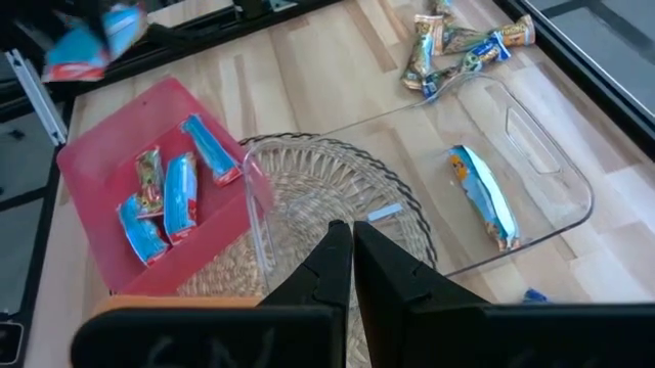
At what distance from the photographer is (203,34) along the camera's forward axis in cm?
58.0

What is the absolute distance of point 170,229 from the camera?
0.383 metres

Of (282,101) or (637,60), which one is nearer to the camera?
(282,101)

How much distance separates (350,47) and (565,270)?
409 mm

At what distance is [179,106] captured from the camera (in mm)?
480

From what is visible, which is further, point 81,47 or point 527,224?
point 527,224

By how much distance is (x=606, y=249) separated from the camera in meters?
0.314

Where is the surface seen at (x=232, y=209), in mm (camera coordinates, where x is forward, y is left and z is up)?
(352, 97, -29)

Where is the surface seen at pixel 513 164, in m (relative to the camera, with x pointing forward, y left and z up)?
(0.376, -0.214, 0.020)

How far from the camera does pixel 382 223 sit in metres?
0.366

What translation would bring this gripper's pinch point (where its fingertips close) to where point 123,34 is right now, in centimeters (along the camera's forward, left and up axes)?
(13.7, 16.1, 12.8)

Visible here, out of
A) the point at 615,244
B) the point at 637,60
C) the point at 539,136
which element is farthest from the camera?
the point at 637,60

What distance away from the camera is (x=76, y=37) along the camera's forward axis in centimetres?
22.3

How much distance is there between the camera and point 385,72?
48.3 centimetres

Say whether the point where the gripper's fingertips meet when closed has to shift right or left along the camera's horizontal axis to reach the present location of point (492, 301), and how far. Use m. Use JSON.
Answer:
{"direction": "right", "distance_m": 0.148}

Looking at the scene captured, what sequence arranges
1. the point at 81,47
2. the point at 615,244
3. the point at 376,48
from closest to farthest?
1. the point at 81,47
2. the point at 615,244
3. the point at 376,48

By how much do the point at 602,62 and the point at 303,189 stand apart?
168.7 cm

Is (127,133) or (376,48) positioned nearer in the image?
(127,133)

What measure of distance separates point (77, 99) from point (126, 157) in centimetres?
21.7

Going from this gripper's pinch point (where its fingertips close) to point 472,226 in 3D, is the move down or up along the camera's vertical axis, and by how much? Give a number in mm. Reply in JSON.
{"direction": "down", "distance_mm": 29}

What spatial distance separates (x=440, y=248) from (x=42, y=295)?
18.89 inches

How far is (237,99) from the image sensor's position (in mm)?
515

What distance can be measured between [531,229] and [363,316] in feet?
1.041

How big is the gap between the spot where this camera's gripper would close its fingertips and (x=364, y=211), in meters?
0.271

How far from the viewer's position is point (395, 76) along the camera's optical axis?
476mm

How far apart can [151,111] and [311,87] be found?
232 mm

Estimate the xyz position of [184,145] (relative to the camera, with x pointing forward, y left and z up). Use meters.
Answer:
(0.472, 0.199, 0.051)
